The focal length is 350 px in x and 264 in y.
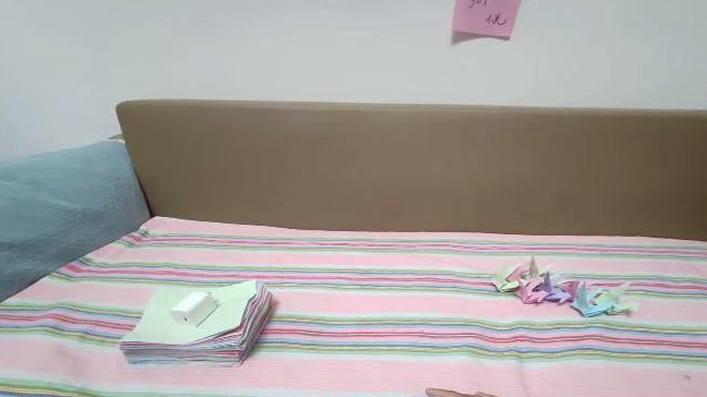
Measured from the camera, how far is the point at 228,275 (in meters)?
0.637

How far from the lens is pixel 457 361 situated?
379mm

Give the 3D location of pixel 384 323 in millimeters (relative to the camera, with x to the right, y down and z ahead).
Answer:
(44, 242, 473)

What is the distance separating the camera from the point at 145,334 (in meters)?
0.421

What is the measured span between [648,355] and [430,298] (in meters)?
0.311

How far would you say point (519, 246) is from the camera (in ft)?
2.444

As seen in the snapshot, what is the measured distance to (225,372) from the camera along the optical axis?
0.389 meters

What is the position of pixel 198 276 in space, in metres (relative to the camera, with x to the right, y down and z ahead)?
(-0.282, 0.189, 0.643)

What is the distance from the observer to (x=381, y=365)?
1.244ft

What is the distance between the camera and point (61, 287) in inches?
24.67

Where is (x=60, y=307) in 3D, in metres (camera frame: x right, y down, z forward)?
(-0.449, 0.226, 0.553)

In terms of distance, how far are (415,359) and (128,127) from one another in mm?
935

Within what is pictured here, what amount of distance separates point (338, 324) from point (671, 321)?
20.07 inches

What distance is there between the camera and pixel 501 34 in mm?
877

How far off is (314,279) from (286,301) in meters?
0.081

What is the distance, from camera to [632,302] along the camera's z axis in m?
0.454
